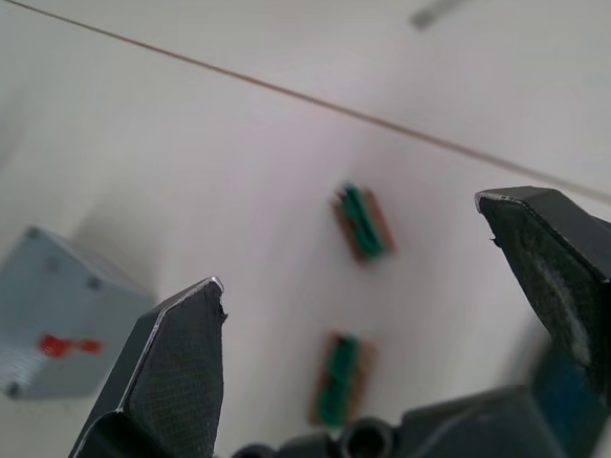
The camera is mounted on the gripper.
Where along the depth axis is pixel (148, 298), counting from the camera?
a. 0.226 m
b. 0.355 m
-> a
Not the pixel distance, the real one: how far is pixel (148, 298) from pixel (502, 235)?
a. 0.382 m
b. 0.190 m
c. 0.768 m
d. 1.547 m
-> b
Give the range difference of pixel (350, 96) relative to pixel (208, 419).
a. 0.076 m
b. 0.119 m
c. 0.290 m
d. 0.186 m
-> d
